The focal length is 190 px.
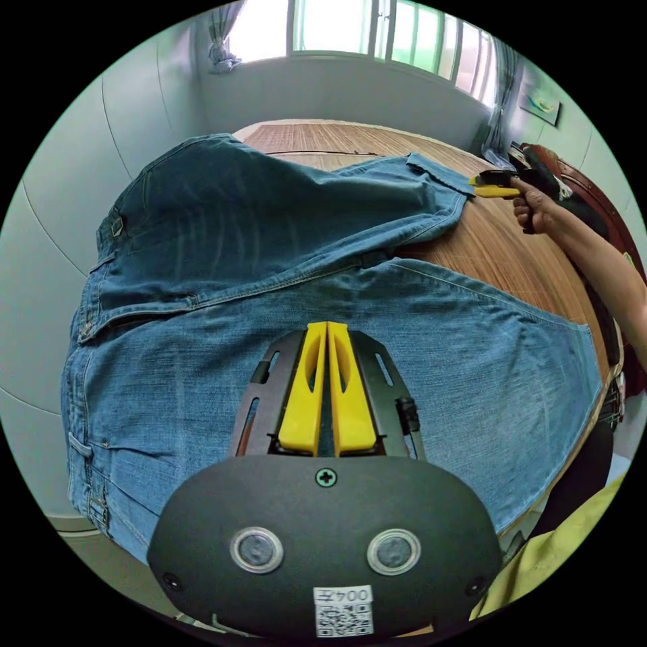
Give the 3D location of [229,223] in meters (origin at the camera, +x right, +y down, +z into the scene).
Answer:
(-0.122, -0.133, 0.197)

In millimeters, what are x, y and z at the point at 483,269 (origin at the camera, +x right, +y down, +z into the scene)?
(225, -87, 212)

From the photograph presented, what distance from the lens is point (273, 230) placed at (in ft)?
0.660

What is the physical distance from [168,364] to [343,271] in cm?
18.0

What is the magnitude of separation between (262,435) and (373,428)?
0.041 m

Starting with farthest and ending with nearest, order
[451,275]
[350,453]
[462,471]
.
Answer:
[451,275], [462,471], [350,453]

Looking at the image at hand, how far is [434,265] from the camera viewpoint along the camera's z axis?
17.7 centimetres

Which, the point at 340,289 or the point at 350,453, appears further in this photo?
the point at 340,289

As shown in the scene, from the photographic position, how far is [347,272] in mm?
173

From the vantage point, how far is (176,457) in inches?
3.97

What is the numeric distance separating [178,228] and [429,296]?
12.40 inches

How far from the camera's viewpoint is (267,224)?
0.668ft

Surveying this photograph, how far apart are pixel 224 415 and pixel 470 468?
0.219 m

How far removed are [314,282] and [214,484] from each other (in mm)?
156

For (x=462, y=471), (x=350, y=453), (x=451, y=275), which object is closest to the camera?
(x=350, y=453)

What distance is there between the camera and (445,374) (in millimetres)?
152

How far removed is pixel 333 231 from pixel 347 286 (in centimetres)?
8.9

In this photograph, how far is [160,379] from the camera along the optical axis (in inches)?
4.92

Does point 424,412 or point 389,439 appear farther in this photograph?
point 424,412

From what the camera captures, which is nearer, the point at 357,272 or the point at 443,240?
the point at 357,272

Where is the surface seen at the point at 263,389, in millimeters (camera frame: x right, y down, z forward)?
(-28, 26, 78)

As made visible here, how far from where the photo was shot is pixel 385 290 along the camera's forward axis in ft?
0.550

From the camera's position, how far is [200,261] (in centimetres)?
17.6
